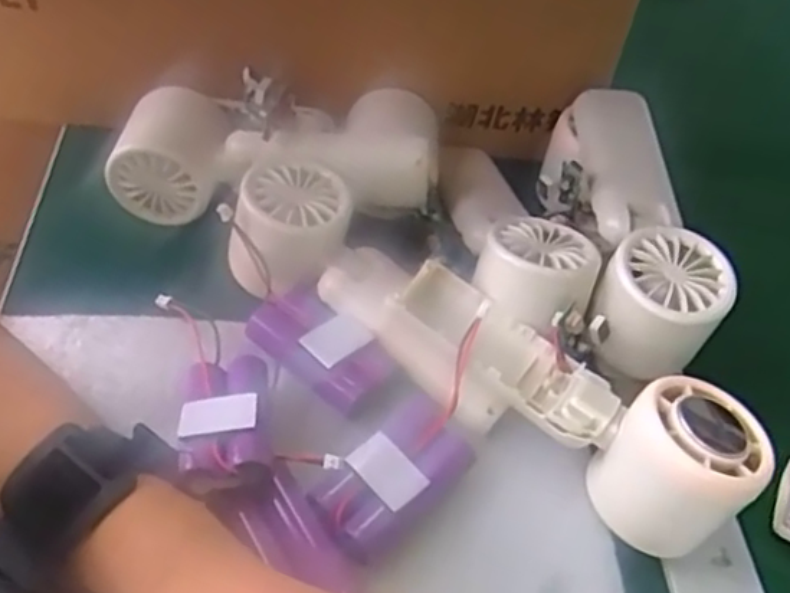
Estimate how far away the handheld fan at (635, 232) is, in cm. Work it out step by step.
Endpoints: (567, 106), (687, 364)
Actual size ~ 14.6 cm
Size in the image = sqrt((687 - 567)**2 + (364 - 106)**2) = 285 px
Focal length ~ 830 px
Depth = focal length * actual size / size in the image = 830 * 14.6 / 285 = 42.5 cm
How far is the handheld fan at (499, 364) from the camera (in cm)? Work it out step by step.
Endpoints: (346, 252), (718, 529)
Actual size ~ 20.2 cm
Size in the image = sqrt((718 - 346)**2 + (529 - 252)**2) = 464 px
Depth = focal length * actual size / size in the image = 830 * 20.2 / 464 = 36.1 cm
